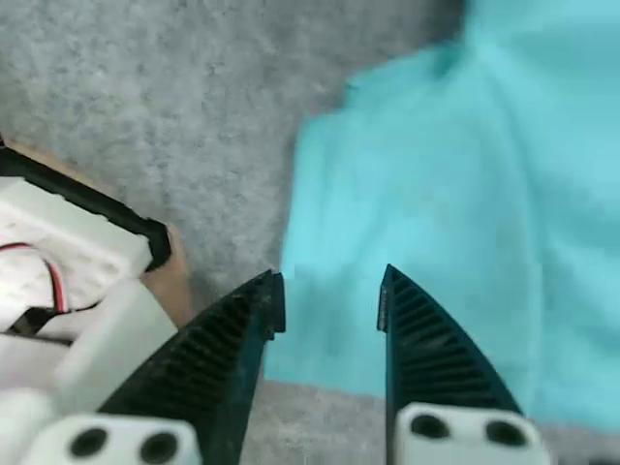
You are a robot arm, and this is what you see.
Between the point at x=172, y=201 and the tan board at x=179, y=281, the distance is 34 mm.
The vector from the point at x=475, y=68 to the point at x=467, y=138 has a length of 20 mm.
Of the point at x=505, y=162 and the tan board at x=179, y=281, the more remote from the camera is the tan board at x=179, y=281.
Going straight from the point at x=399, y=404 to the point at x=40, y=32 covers 136 mm.
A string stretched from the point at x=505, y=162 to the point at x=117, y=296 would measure 126 mm.
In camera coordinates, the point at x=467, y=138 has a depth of 131 mm.
